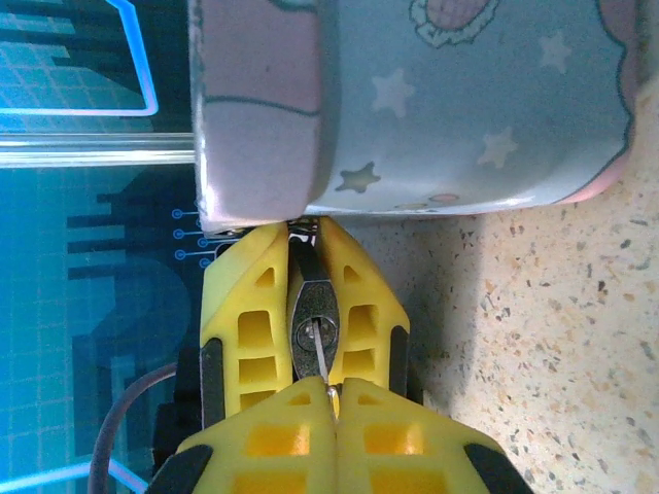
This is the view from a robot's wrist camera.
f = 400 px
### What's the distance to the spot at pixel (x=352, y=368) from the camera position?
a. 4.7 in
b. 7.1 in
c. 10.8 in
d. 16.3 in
a. 4.7 in

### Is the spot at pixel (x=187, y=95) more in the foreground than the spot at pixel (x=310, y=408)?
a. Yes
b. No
b. No

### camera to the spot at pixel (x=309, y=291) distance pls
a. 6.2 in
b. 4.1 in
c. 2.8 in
b. 4.1 in

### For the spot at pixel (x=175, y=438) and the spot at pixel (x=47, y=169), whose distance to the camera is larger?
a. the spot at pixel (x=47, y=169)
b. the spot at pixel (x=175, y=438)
a. the spot at pixel (x=47, y=169)

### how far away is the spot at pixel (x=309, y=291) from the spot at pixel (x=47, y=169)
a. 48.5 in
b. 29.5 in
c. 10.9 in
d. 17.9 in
b. 29.5 in

